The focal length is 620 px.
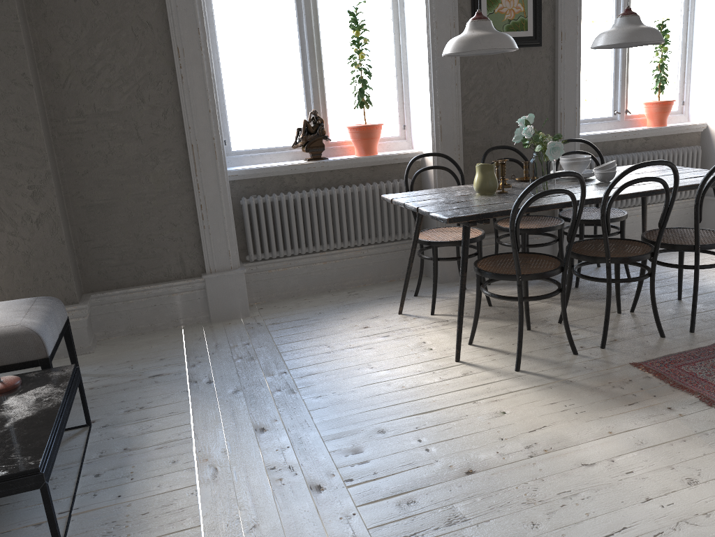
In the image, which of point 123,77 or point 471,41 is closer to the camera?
point 471,41

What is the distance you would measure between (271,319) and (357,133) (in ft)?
4.43

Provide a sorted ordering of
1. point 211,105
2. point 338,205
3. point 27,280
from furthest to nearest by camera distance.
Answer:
point 338,205 → point 211,105 → point 27,280

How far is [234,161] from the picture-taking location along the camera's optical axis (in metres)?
4.09

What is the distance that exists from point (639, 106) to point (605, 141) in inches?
204

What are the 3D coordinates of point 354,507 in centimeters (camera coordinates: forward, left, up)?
(200, 10, -77)

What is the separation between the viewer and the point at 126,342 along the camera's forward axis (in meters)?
3.61

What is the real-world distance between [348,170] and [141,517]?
2681 millimetres

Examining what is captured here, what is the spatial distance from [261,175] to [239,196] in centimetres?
19

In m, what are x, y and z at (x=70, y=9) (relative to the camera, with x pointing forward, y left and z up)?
(3.28, 1.66, 1.37)

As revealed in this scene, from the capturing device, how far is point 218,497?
2102 millimetres

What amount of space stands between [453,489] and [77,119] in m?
2.81

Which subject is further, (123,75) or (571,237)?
(123,75)

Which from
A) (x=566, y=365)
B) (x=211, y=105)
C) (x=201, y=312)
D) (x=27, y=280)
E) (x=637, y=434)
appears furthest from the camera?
(x=201, y=312)

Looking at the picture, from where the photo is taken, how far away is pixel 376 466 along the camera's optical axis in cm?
221

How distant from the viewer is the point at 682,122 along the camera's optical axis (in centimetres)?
521

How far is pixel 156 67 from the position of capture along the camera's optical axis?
347 cm

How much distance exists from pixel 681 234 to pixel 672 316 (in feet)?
1.48

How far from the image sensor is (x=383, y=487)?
2088 mm

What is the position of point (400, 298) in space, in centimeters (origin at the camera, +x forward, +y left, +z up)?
(405, -11, -20)

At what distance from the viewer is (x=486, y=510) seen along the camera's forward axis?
1940 millimetres

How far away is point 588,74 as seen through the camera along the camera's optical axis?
8.90 metres

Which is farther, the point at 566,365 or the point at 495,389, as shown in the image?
the point at 566,365
